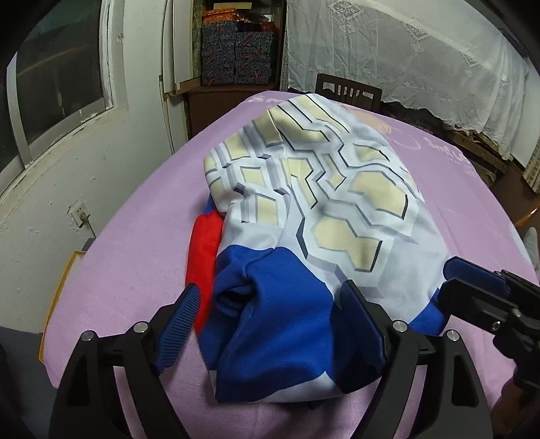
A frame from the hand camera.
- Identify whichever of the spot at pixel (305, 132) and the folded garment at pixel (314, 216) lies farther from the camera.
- The farther one is the spot at pixel (305, 132).
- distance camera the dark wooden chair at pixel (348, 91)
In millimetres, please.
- 836 millimetres from the camera.
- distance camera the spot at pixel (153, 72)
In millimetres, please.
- Somewhere near 768 millimetres.
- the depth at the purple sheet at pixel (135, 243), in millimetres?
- I'd say 166 millimetres.
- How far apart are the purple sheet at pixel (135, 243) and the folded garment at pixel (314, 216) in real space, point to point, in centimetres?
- That's roughly 16 centimetres.
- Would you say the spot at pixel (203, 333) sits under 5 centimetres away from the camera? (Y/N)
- N
